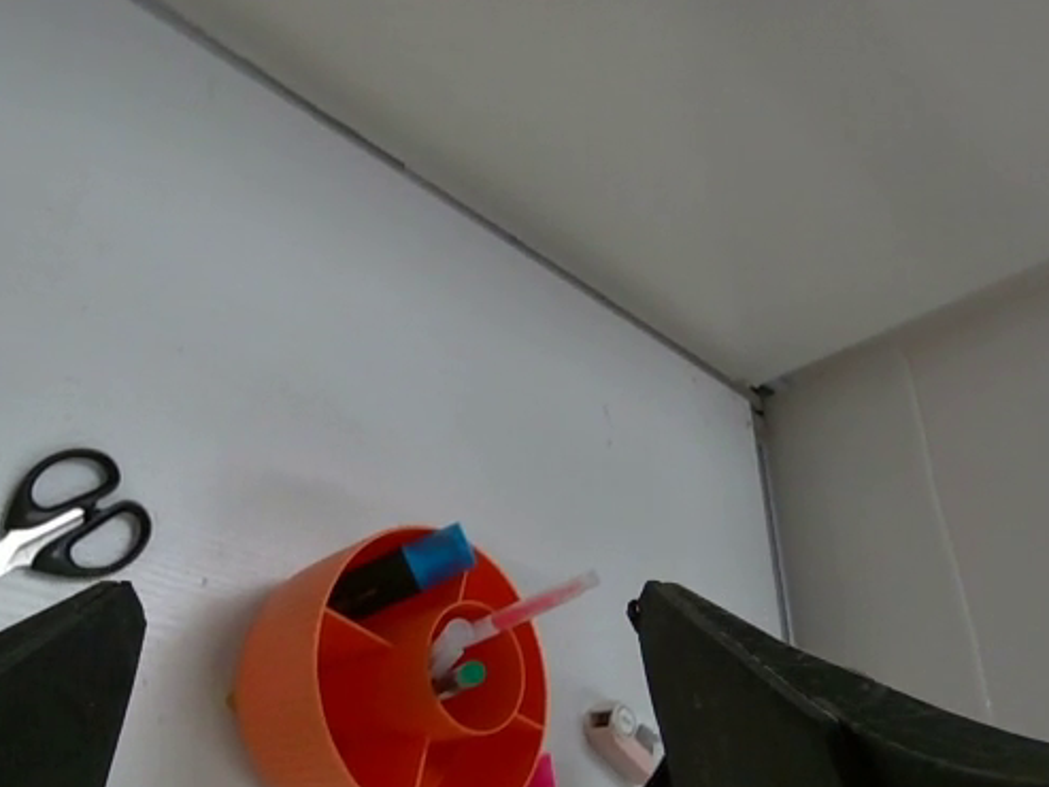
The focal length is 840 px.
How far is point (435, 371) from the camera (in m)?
0.605
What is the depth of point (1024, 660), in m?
0.724
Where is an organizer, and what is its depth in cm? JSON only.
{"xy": [352, 734], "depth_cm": 40.0}
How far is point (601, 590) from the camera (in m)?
0.654
